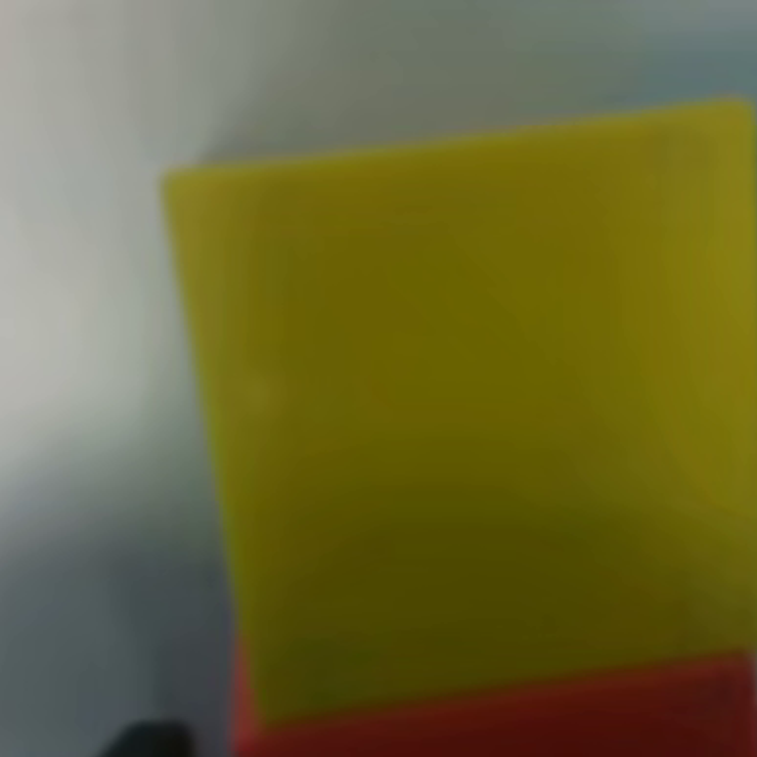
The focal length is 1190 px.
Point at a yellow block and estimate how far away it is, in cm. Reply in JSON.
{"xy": [411, 517], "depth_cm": 8.9}
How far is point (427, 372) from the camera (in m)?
0.089
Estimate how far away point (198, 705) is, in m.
0.127
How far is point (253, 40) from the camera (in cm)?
11.3
